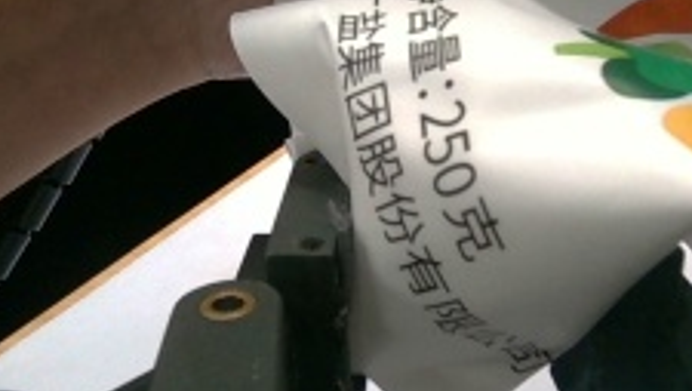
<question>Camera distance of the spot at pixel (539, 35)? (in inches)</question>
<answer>From the lens, the spot at pixel (539, 35) is about 3.1in away.</answer>
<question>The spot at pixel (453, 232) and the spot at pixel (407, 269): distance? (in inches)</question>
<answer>The spot at pixel (453, 232) and the spot at pixel (407, 269) sit about 0.3in from each other.</answer>
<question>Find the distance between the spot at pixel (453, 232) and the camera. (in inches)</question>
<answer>The z-distance from the camera to the spot at pixel (453, 232) is 3.0in.</answer>
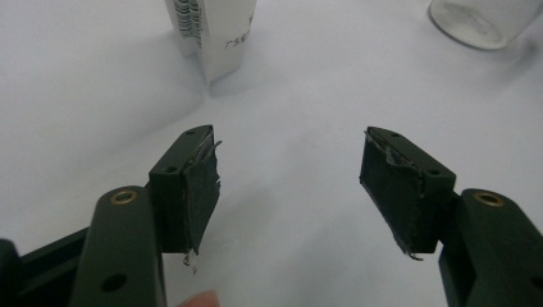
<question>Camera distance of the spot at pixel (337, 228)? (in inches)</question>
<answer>From the lens, the spot at pixel (337, 228) is about 5.3in away.</answer>
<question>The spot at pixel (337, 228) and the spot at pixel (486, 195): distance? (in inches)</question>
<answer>The spot at pixel (337, 228) and the spot at pixel (486, 195) sit about 2.8in from each other.</answer>
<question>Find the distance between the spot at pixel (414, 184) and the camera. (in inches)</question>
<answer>The z-distance from the camera to the spot at pixel (414, 184) is 3.0in.</answer>
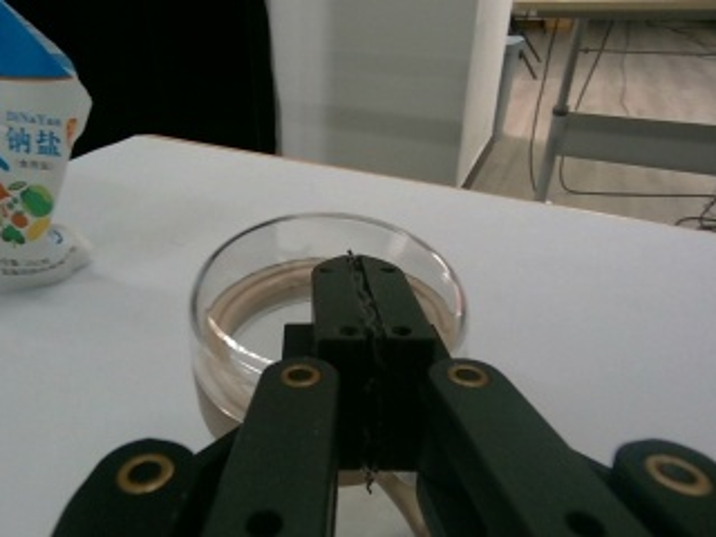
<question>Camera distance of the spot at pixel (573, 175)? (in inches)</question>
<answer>From the lens, the spot at pixel (573, 175) is about 86.2in away.</answer>
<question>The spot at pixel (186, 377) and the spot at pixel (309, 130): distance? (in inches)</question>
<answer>The spot at pixel (186, 377) and the spot at pixel (309, 130) sit about 66.2in from each other.</answer>
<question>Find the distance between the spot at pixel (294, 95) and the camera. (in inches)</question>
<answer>The z-distance from the camera to the spot at pixel (294, 95) is 69.9in.</answer>
